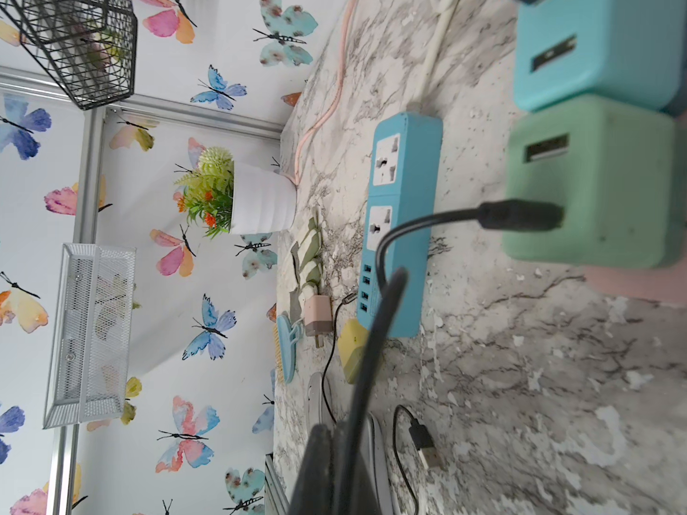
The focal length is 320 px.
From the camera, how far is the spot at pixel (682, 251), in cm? Estimated at 10.2 cm.
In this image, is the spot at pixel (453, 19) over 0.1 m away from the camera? Yes.
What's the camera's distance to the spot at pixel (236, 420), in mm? Approximately 720 mm.
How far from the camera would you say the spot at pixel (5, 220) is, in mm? 586 mm, roughly.
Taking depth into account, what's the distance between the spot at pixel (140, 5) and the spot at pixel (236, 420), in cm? Straight line: 75.5 cm.
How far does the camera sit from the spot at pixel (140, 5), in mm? Depth: 463 mm.
